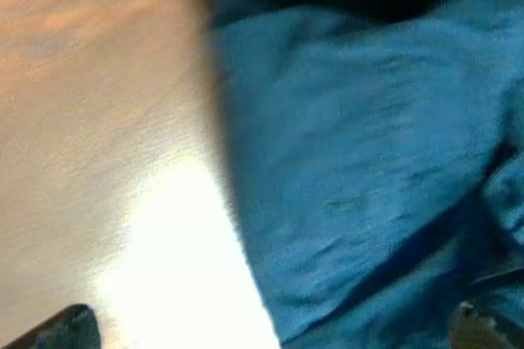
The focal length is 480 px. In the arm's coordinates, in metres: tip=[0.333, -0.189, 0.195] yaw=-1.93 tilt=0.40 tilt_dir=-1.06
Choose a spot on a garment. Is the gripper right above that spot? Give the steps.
Garment: pixel (421, 22)
Spot straight below the gripper: (187, 163)
Offset right in the picture ≈ 0.102 m
Offset up in the picture ≈ 0.078 m
Picture right, in the arm's axes = (cos(yaw), sin(yaw)) = (cos(-1.93), sin(-1.93)) = (-0.352, -0.936)
Picture up, in the arm's axes = (-sin(yaw), cos(yaw)) = (0.936, -0.352)
Move = offset right × picture right + offset up × picture up = 0.102 × (-0.352, -0.936) + 0.078 × (0.936, -0.352) = (0.037, -0.123) m
New position = tip + move = (0.333, -0.189) + (0.037, -0.123) = (0.370, -0.312) m
Distance to move = √(0.037² + (-0.123)²) = 0.128 m
Lined up (within 0.02 m)? 0.128 ≥ 0.02, so no
